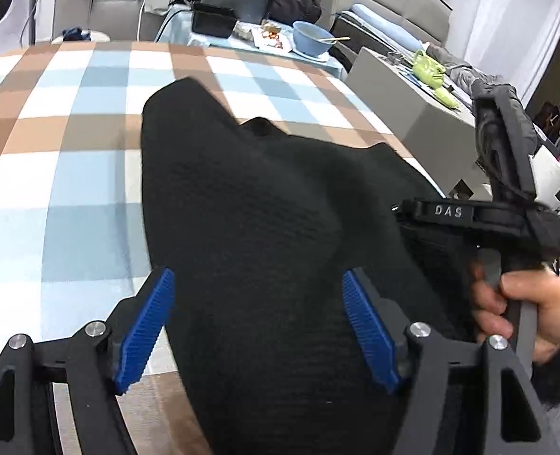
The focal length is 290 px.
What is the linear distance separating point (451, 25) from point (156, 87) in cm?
439.9

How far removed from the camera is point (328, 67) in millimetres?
967

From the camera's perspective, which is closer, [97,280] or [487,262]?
[97,280]

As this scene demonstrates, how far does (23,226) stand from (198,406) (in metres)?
0.18

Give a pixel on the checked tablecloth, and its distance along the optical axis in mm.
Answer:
[30,181], 179 mm

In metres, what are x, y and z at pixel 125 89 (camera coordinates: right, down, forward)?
(-0.197, -0.174, 0.304)

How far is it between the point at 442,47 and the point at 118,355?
4.58m

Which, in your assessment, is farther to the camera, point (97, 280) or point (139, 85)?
point (139, 85)

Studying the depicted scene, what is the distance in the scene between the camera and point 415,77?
2.700 ft

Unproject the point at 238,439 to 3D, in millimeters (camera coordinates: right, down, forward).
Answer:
(-20, 120, 130)

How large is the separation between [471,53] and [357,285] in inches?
165.84

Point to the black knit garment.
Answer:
(266, 204)

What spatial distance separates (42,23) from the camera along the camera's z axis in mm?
907

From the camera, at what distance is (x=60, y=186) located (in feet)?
0.63

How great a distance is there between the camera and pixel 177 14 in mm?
903

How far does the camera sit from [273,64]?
522 mm

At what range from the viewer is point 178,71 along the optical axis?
1.242 feet

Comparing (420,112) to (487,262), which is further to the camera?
(420,112)

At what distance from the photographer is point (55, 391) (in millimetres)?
111
